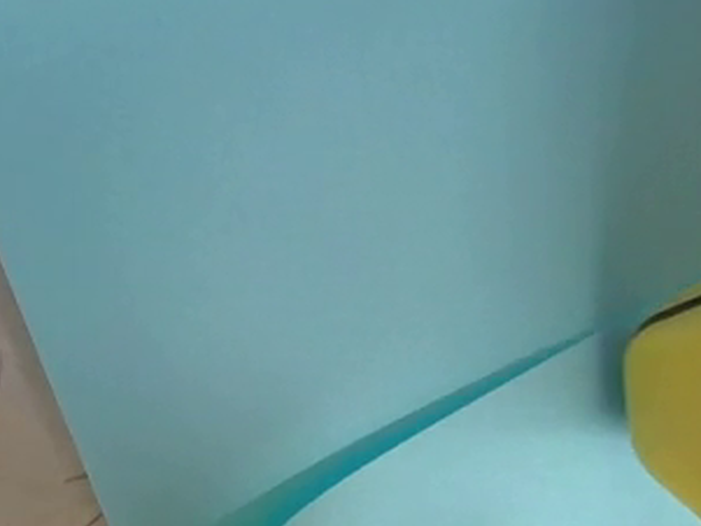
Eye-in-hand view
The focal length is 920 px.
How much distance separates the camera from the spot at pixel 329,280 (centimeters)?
9.0 centimetres
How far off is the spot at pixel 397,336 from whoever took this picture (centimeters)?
9.3 centimetres
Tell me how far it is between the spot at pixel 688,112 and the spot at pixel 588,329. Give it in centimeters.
2.6 centimetres
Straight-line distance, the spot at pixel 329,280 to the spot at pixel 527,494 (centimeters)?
3.4 centimetres
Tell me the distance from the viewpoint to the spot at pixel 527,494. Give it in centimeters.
10.1 centimetres
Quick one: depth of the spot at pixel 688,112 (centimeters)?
10.4 centimetres
